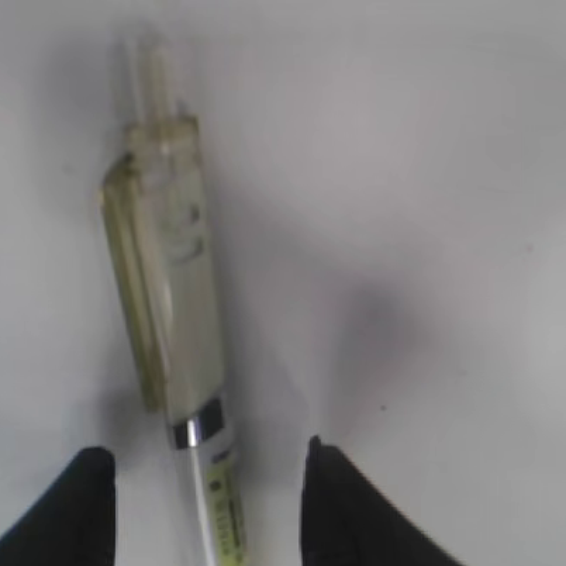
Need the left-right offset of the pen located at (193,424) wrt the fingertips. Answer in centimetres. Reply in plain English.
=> Around 0.3 centimetres left.
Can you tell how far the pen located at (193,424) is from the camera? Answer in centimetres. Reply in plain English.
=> Maybe 11.4 centimetres.
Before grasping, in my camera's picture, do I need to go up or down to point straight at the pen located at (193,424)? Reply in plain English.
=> Up, as the camera sees it.
